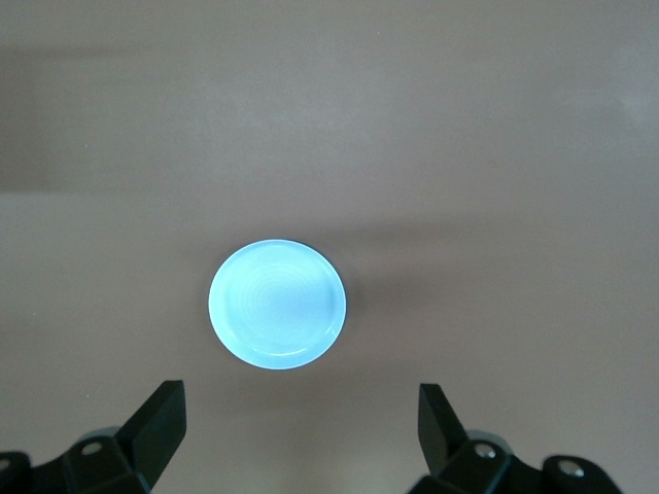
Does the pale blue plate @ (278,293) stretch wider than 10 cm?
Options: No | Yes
Yes
